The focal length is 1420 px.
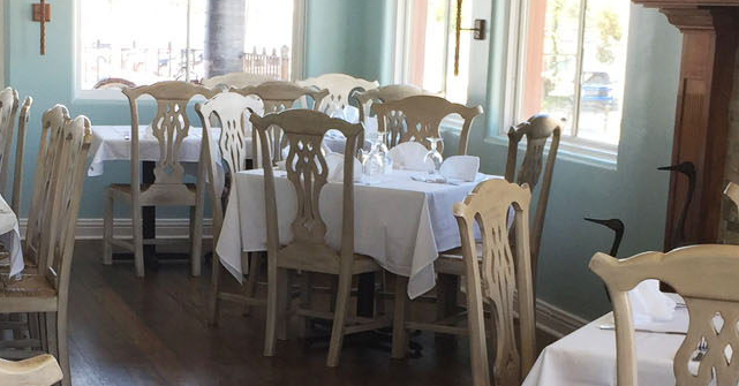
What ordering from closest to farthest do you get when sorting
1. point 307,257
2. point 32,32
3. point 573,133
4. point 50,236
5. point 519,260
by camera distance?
point 519,260, point 50,236, point 307,257, point 573,133, point 32,32

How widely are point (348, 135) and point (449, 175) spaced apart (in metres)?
0.80

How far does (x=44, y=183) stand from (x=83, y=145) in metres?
0.85

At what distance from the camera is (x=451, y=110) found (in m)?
6.75

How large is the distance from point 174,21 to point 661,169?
4.05 metres

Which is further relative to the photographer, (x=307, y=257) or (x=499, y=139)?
(x=499, y=139)

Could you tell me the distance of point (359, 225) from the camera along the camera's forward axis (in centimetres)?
568

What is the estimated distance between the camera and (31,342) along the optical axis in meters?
4.90

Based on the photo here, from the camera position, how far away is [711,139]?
208 inches

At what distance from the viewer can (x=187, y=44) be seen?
873 cm

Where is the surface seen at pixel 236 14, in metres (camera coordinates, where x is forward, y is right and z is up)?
(8.83, -0.82, 1.10)

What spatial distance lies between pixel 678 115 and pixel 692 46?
270 mm

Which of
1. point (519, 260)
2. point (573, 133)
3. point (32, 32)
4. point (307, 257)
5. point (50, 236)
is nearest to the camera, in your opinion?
point (519, 260)

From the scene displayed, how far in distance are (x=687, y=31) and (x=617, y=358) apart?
9.48ft

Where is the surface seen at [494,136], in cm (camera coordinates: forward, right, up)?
(730, 63, 28)

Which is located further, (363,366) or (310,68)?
(310,68)

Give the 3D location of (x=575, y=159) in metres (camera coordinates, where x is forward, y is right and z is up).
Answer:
(6.49, 0.93, 0.15)

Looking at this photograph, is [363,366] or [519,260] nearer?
[519,260]

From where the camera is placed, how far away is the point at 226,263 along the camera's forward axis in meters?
6.08

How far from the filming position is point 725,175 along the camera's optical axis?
17.6ft

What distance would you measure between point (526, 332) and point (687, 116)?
6.59 feet

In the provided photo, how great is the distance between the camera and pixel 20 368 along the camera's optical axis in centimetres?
161

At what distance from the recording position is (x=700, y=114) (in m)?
5.29
